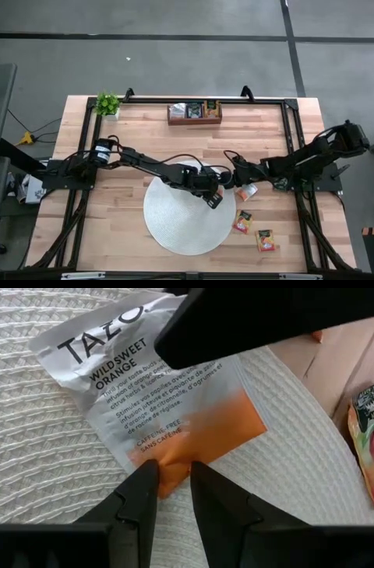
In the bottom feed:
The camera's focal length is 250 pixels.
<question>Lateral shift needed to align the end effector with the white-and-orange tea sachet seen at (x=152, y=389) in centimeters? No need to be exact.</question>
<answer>Left by 1 centimetre.</answer>
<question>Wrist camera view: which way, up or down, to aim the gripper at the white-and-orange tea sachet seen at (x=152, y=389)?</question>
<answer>Up.</answer>
